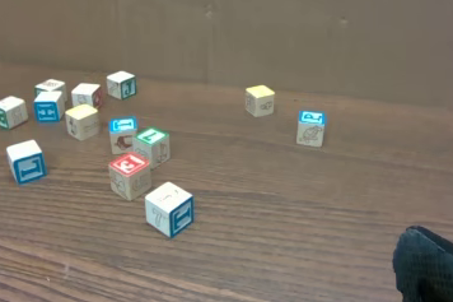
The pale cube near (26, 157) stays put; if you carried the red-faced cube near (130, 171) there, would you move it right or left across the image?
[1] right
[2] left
2

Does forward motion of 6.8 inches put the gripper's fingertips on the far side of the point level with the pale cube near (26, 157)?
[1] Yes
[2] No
2

